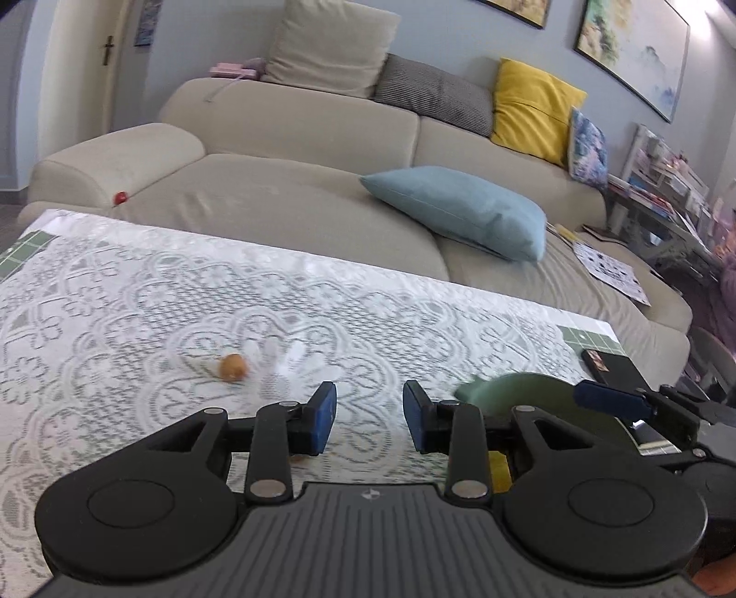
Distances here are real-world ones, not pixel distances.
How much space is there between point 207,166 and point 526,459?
961mm

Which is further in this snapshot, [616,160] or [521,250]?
[616,160]

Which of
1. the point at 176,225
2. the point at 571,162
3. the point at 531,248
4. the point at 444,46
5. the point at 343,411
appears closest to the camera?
the point at 343,411

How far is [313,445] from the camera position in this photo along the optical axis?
10.0 centimetres

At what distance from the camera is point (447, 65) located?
1.136 metres

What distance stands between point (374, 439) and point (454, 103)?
1.265 m

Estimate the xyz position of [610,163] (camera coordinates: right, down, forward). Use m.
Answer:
(1.251, -0.745, 1.348)

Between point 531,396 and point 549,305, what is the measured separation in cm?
46.2

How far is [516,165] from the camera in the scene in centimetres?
120.1

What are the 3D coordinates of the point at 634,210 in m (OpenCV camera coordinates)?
(1.253, -0.457, 1.227)

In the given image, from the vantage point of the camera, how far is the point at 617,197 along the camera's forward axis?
1291 mm

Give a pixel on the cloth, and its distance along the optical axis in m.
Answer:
(232,366), 0.286 m

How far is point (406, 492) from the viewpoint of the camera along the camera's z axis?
5.9cm

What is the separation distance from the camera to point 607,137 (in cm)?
127.0

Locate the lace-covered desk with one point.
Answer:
(138, 299)

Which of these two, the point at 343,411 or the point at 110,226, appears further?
the point at 110,226

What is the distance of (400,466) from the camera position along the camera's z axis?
268 millimetres

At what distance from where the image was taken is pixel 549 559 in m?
0.037

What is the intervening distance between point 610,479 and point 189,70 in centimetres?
166.7
